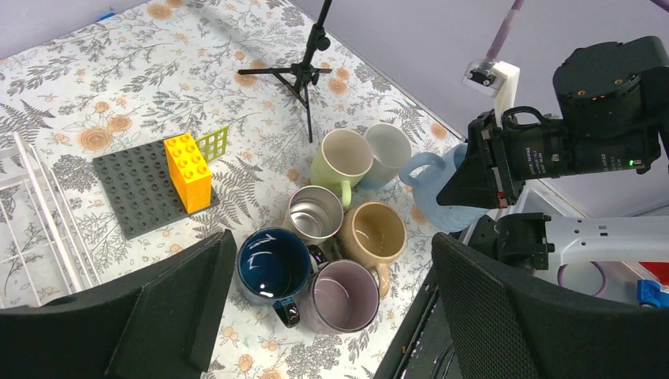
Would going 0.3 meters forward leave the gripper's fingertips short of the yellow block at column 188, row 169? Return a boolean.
false
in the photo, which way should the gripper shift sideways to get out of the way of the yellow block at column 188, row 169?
right
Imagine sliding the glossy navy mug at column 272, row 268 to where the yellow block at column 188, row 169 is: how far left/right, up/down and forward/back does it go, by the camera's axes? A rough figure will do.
0.08 meters to the left, then 0.13 meters up, then 0.08 meters back
